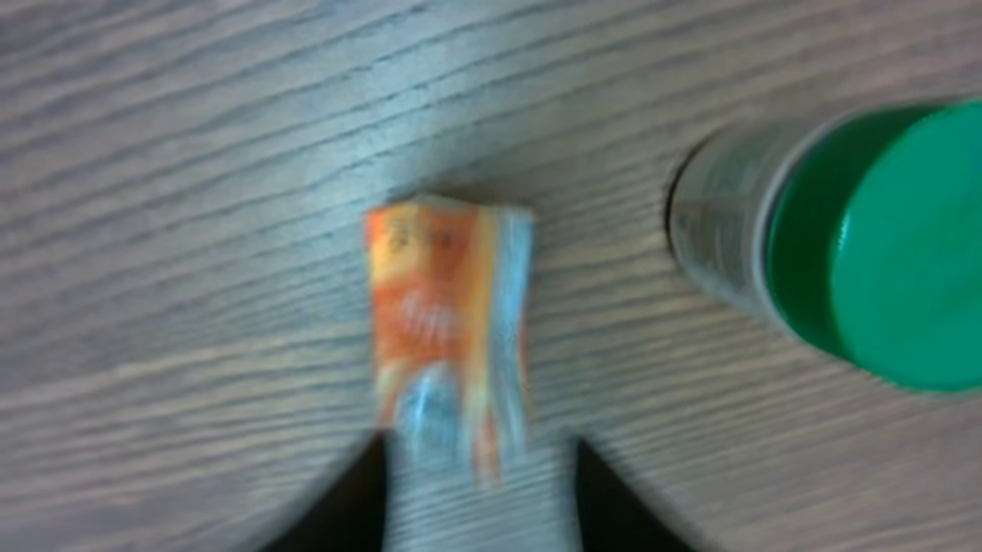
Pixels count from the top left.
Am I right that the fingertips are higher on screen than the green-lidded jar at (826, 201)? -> No
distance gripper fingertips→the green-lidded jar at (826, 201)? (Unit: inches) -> Approx. 3.6 in
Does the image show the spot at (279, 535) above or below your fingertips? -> Below
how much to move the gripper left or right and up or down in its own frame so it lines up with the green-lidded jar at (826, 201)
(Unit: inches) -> Right by 2.9 in, up by 1.6 in
